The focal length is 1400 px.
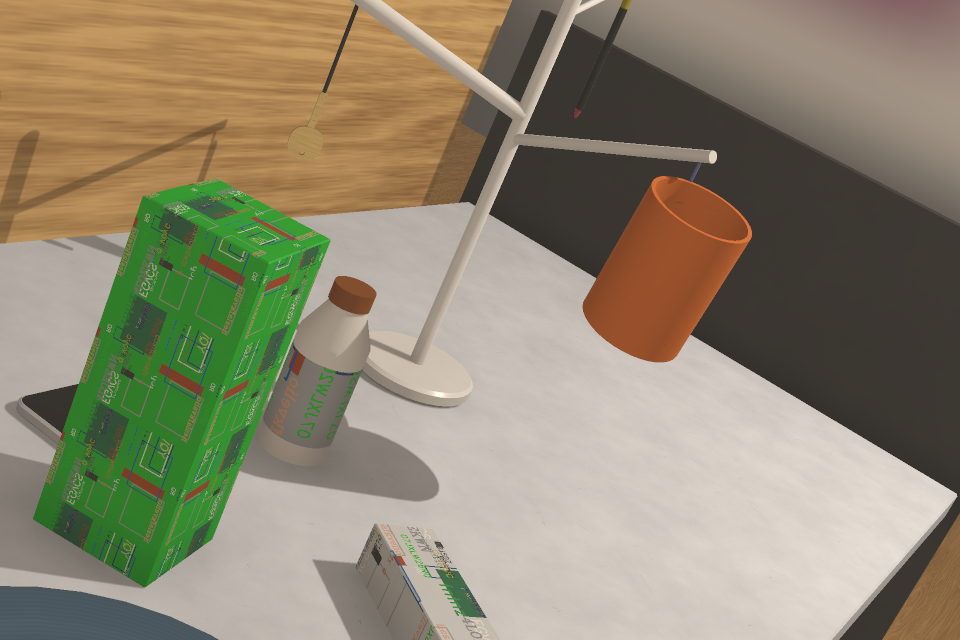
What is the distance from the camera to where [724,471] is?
126.3cm

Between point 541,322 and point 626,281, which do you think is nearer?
point 626,281

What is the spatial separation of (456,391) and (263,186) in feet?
1.371

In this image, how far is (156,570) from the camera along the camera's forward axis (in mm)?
774

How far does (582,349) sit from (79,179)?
51.1cm

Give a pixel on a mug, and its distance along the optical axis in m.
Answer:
[666, 269], 0.920 m

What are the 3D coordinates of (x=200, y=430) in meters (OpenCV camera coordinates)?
(-0.147, 0.058, 0.737)

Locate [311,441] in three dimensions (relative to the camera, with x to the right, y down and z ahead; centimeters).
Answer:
(-11.5, 8.3, 95.6)

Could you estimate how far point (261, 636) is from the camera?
0.774m

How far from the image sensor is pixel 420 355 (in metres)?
1.162

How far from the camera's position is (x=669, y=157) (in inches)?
38.51

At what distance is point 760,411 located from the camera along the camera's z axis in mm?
1451

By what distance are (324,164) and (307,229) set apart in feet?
2.530

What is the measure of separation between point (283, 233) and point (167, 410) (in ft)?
0.368

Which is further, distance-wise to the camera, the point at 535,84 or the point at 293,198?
the point at 293,198

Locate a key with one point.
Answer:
[308,135]

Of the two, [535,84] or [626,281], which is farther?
[535,84]

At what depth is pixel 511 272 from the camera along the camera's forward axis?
153.4 cm

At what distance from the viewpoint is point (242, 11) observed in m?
1.280
